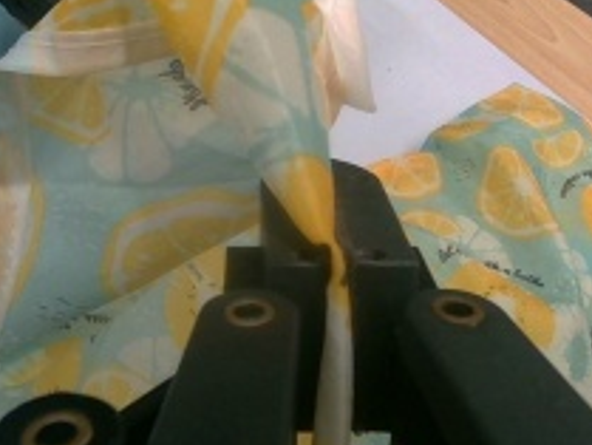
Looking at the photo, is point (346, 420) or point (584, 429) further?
point (346, 420)

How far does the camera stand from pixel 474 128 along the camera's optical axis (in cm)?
33.5

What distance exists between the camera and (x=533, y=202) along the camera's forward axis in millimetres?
313

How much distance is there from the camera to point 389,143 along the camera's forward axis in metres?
0.363

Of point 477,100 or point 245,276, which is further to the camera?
point 477,100

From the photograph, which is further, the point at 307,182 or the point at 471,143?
the point at 471,143

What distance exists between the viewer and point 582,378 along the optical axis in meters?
0.269

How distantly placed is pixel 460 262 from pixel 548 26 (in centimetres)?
24.0

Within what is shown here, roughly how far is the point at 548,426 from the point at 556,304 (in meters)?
0.247

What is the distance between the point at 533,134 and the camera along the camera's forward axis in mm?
331

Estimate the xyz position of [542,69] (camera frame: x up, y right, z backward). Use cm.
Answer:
(10.4, 16.7, -42.1)

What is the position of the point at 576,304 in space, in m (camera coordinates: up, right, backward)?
(-0.036, 0.125, -0.286)

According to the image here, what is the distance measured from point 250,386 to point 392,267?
0.087ft

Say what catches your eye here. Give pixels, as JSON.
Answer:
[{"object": "lemon-print bag", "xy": [171, 106]}]

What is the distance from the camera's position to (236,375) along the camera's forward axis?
0.204 feet

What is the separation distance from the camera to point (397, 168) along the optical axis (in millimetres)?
335

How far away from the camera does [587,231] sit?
1.022ft

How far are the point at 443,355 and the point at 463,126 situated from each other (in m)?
0.292
